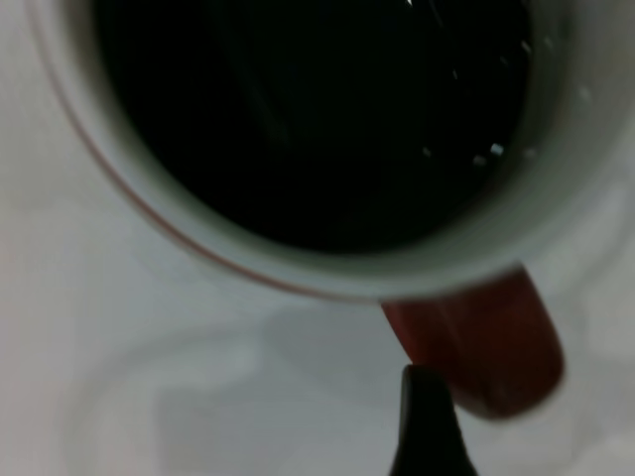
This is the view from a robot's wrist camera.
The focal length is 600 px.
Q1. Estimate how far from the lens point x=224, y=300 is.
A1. 17.5 centimetres.

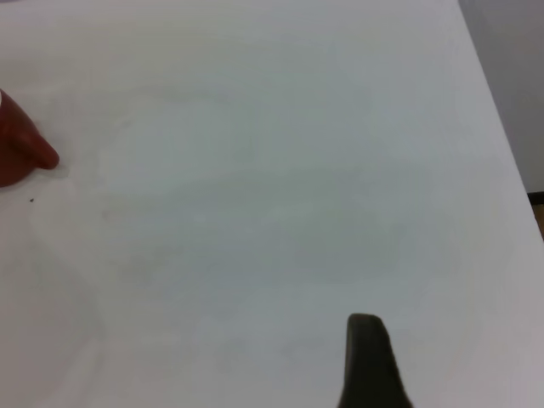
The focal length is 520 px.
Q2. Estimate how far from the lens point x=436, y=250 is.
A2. 50.6 centimetres.

